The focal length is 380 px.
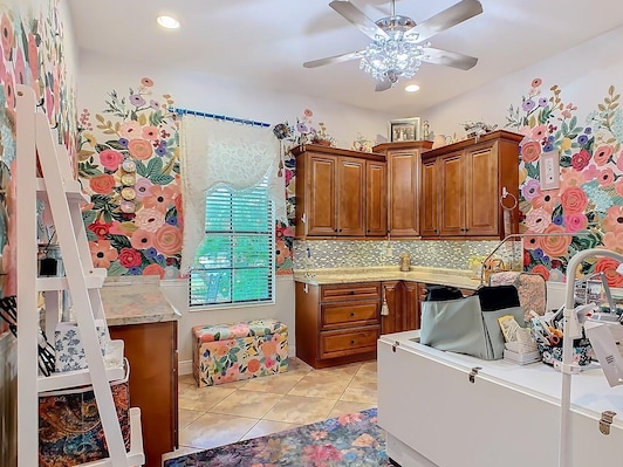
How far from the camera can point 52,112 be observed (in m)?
2.21

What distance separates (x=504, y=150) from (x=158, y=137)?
11.0 ft

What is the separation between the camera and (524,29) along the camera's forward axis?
2.97 m

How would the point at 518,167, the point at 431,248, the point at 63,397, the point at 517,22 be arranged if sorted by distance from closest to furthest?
the point at 63,397 < the point at 517,22 < the point at 518,167 < the point at 431,248

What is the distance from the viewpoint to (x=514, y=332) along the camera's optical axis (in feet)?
5.75

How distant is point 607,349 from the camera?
45.2 inches

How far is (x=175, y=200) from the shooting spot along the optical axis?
12.7 feet

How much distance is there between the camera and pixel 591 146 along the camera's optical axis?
3.06 metres

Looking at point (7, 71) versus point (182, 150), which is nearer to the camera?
point (7, 71)

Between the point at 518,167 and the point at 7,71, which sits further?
the point at 518,167

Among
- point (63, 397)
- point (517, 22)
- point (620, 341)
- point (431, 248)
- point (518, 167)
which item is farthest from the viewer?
point (431, 248)

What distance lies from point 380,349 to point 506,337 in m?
0.71

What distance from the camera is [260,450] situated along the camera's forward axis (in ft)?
7.92

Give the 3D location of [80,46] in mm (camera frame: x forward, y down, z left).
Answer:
(3472, -1610, 1980)

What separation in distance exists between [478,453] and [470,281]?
2518 millimetres

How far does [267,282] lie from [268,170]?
4.13ft

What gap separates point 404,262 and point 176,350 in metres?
3.24

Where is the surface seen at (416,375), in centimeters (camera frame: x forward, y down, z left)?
(191, 73, -54)

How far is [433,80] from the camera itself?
3.96m

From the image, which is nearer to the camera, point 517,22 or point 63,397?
point 63,397

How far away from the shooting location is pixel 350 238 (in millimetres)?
4409

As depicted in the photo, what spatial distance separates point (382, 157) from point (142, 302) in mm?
3111

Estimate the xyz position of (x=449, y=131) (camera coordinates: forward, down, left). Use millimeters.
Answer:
(4527, -1225, -1669)
